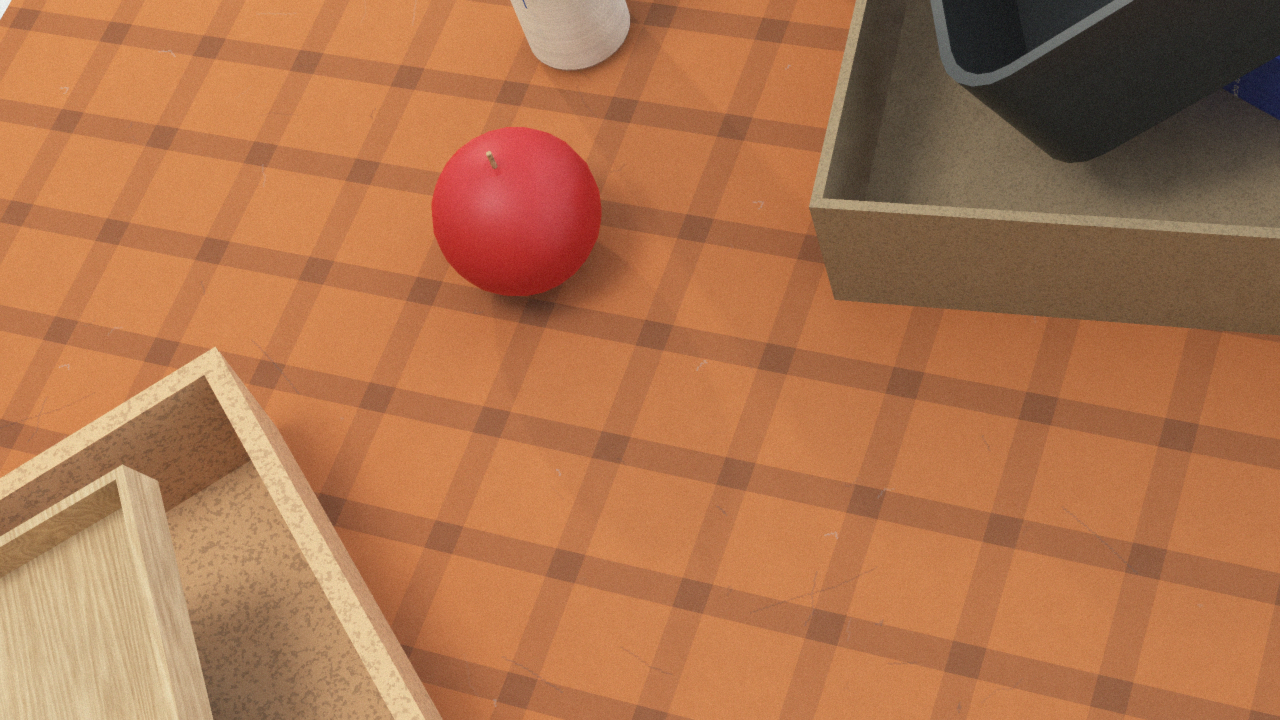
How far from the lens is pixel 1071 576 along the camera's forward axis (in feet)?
2.904

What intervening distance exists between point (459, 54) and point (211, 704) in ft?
1.184

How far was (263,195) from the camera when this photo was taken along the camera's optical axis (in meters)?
1.086

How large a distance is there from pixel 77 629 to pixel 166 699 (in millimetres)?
78

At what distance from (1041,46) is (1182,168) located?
134 mm

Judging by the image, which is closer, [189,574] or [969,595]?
[969,595]

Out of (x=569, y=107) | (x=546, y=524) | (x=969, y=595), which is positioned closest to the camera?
(x=969, y=595)

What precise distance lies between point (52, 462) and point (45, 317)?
0.161 metres

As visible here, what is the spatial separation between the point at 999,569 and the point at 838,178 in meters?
0.184

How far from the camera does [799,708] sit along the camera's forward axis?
0.882m

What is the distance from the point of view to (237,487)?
3.267ft

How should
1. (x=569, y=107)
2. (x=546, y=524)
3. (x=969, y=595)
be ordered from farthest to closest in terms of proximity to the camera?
(x=569, y=107)
(x=546, y=524)
(x=969, y=595)

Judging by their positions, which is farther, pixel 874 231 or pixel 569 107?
pixel 569 107

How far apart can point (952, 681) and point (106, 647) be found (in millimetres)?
342

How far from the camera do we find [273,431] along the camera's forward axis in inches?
38.41

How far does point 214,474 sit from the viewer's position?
99.6 centimetres

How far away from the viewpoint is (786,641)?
899mm

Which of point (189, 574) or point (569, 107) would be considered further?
point (569, 107)

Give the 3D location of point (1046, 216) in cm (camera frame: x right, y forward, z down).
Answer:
(16.8, 88.7, -5.9)

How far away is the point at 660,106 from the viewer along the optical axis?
1.058 m

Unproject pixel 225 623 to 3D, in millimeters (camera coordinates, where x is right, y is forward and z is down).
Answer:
(-185, 960, 118)

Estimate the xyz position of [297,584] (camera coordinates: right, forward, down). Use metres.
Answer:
(-0.153, 0.962, 0.100)

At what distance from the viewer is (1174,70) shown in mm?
881
